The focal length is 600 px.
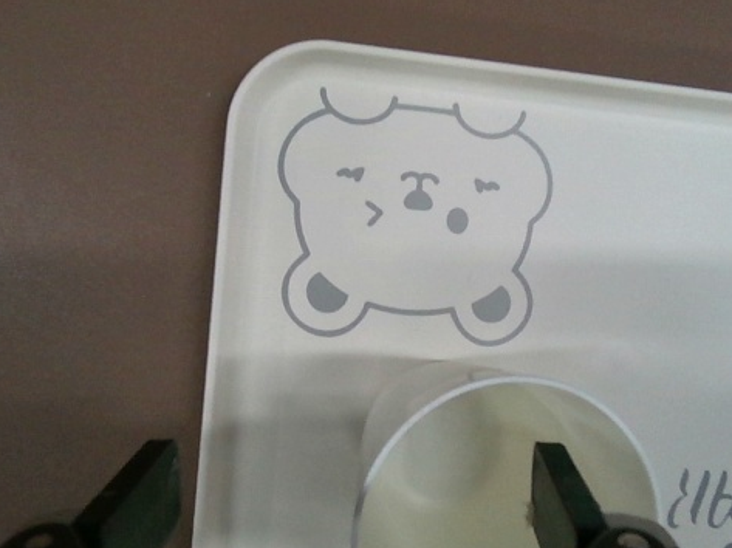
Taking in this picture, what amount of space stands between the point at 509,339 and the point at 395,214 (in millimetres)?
65

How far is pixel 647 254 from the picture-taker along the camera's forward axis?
0.761ft

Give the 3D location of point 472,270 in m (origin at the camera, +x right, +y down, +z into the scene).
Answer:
(0.041, -0.002, 0.226)

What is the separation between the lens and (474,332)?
0.743ft

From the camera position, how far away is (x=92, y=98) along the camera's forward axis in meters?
0.21

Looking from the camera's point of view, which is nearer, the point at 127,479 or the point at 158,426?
the point at 127,479

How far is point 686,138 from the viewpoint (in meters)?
0.23

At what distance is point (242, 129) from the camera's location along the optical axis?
21.2 centimetres

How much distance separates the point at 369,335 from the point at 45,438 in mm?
119

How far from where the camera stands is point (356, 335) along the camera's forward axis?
222mm

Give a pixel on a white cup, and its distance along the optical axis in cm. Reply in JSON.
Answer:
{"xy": [491, 489], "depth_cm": 22.3}

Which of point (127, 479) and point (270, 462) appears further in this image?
point (270, 462)

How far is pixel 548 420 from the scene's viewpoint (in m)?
0.21

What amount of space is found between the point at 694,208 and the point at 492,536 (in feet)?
0.49

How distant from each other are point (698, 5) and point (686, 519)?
0.21m

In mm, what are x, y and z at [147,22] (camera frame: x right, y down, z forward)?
(-79, -91, 216)

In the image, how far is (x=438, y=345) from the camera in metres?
0.23
